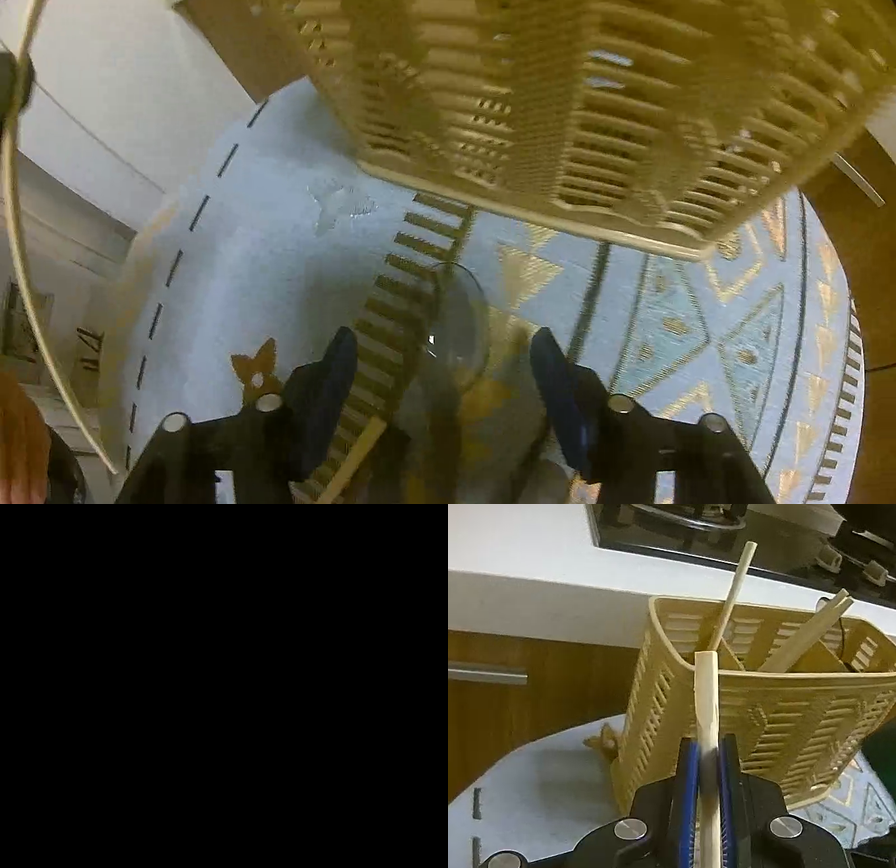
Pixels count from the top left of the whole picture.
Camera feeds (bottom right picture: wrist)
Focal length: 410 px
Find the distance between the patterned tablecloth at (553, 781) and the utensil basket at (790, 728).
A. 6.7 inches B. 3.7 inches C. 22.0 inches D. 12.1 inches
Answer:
A. 6.7 inches
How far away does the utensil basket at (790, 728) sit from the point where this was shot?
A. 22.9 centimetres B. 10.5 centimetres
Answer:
A. 22.9 centimetres
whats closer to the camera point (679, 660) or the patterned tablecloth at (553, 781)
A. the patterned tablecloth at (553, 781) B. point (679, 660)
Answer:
B. point (679, 660)
